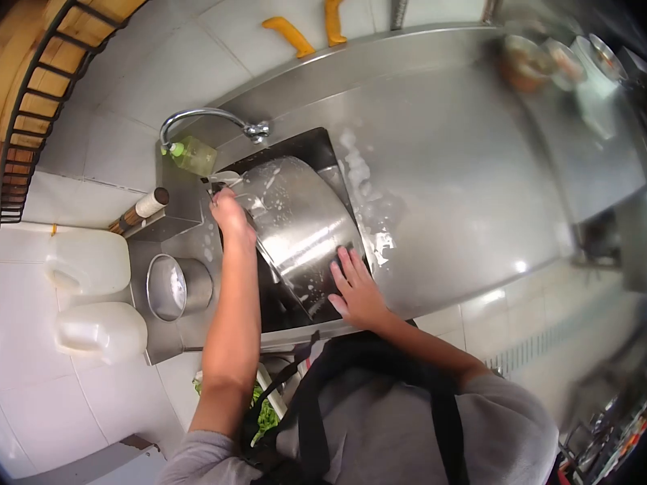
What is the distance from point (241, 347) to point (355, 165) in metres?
0.448

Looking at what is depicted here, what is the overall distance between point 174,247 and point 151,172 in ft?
0.849

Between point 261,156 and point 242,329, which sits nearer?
point 242,329

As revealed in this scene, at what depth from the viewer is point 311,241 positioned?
457mm

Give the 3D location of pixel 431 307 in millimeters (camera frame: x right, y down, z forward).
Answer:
(247, 146, 516)

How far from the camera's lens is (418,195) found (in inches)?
20.32

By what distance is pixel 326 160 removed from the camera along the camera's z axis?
0.820 metres

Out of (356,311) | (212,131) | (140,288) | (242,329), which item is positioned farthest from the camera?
(212,131)

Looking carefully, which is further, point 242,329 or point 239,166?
point 239,166

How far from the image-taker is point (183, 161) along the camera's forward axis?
0.545 m

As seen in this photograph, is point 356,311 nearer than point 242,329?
No

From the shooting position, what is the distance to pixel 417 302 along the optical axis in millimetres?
521

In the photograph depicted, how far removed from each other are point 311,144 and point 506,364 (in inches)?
66.39

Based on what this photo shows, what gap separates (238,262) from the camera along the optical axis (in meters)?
0.362

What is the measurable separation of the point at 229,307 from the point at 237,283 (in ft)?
0.125

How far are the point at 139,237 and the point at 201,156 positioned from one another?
329 mm

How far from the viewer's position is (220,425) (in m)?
0.220

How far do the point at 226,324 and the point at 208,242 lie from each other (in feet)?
1.266

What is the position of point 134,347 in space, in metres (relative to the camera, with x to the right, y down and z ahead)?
(-0.490, 0.277, 0.468)

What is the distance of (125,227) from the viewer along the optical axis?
20.69 inches

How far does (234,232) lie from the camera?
36.8 cm

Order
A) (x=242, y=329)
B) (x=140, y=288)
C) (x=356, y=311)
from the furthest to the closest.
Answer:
(x=140, y=288) → (x=356, y=311) → (x=242, y=329)

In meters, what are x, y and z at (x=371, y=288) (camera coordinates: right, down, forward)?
(0.095, 0.091, 0.477)
